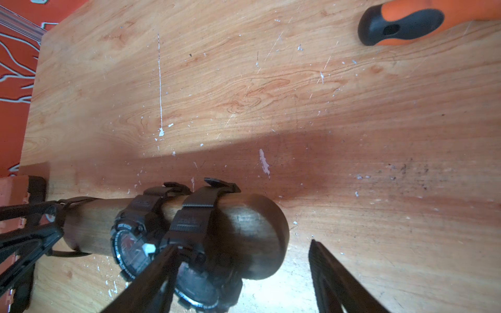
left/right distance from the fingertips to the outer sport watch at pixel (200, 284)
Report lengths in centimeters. left by 2.6 centimeters
